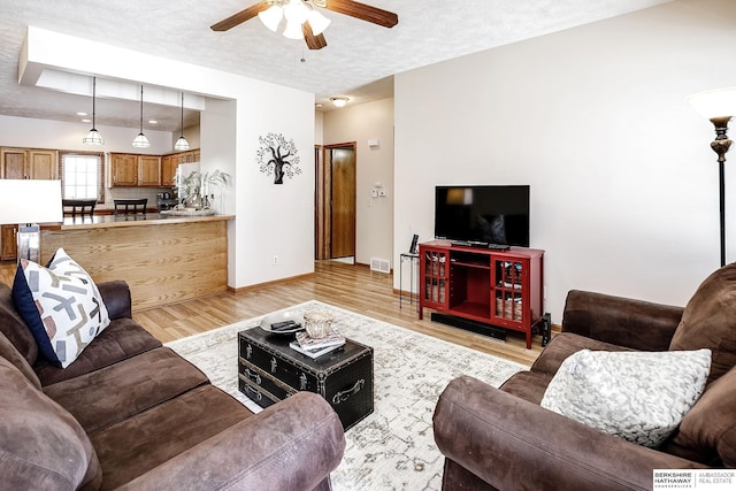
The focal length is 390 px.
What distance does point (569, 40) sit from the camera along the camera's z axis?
10.8ft

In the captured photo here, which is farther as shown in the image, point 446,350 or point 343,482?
point 446,350

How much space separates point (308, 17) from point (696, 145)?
2832 millimetres

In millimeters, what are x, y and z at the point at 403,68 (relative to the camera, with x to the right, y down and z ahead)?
(395, -1994, 4371)

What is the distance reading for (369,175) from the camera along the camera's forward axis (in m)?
6.32

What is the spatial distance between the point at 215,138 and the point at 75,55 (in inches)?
69.0

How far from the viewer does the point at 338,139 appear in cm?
677

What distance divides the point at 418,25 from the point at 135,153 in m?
7.29

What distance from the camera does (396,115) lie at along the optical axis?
15.1 feet

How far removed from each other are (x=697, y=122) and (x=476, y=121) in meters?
1.74

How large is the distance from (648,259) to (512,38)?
7.28 feet

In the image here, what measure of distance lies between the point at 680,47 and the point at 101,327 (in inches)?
166

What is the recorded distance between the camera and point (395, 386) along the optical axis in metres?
2.51

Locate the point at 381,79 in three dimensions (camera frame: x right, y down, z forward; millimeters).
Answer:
(165, -2070, 4852)

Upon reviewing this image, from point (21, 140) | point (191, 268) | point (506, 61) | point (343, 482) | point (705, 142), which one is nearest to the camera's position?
point (343, 482)

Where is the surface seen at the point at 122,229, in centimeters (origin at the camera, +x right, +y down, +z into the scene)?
(-254, -17, 402)

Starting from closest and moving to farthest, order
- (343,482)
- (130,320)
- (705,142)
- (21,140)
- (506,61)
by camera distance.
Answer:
(343,482), (130,320), (705,142), (506,61), (21,140)

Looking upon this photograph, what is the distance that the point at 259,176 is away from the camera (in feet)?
16.3

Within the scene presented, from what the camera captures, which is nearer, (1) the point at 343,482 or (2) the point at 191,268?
(1) the point at 343,482

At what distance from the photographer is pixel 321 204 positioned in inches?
273

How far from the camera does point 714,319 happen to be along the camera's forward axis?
134cm

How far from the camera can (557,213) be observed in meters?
3.47

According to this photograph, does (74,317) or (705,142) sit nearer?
(74,317)
